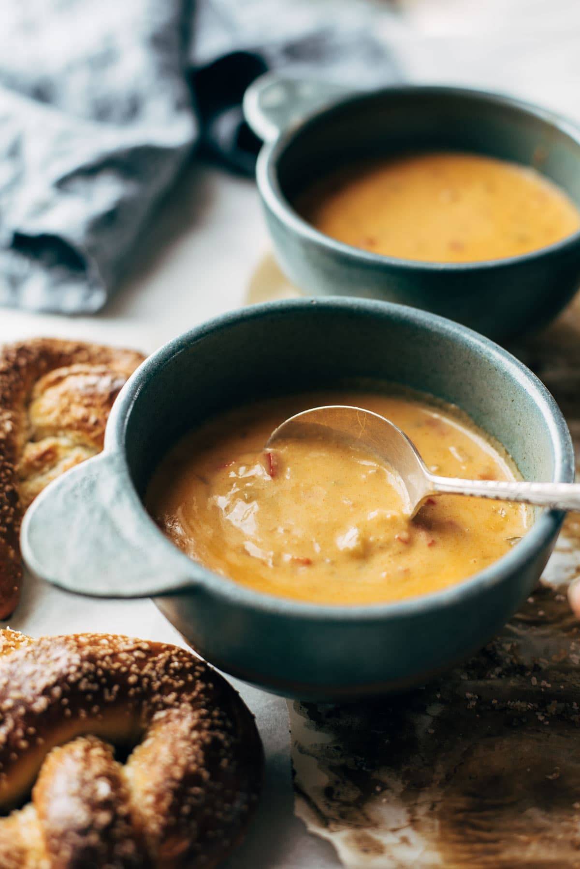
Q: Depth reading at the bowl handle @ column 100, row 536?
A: 39.3cm
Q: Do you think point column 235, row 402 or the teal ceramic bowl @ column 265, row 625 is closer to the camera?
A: the teal ceramic bowl @ column 265, row 625
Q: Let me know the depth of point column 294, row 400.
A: 50.6cm
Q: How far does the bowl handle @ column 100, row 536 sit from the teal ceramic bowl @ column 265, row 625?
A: 5.2cm
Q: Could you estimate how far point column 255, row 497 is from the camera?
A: 45.3cm
